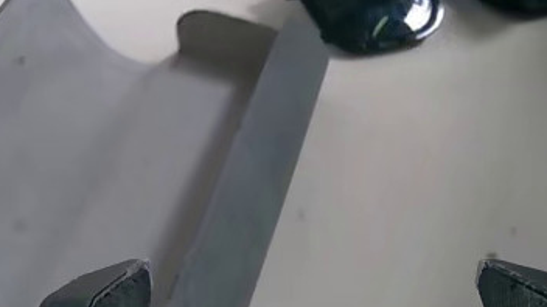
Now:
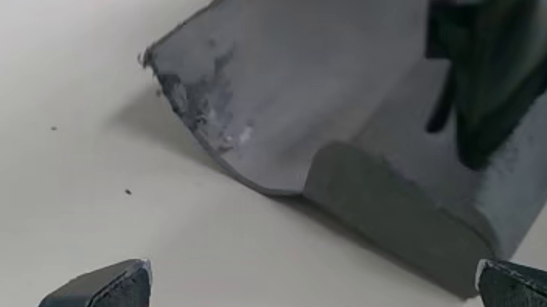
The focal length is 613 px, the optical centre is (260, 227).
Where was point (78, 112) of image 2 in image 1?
out of view
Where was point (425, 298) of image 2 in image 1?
out of view
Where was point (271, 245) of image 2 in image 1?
out of view
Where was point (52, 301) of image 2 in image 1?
on the gripper
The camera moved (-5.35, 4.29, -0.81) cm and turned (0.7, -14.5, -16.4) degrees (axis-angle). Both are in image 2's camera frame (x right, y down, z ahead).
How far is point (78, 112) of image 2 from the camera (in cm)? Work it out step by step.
Same point in image 1: out of view, so can't triangulate
Depth by eye ≈ 21.5 cm
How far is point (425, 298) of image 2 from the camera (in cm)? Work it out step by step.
Same point in image 1: out of view, so can't triangulate
Depth by eye ≈ 16.2 cm
